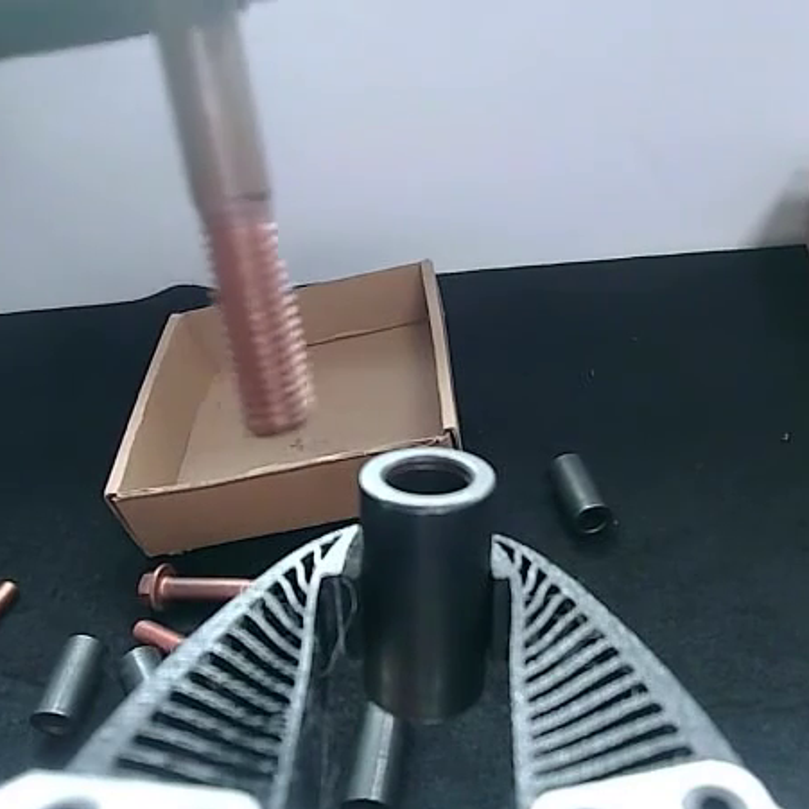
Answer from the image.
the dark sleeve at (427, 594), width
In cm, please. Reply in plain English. In reality, the dark sleeve at (427, 594) is 2.0 cm wide.
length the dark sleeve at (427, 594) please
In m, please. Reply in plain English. At full length, the dark sleeve at (427, 594) measures close to 0.042 m.
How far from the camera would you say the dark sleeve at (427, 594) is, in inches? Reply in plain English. From the viewpoint of this photo, the dark sleeve at (427, 594) is 4.6 in away.
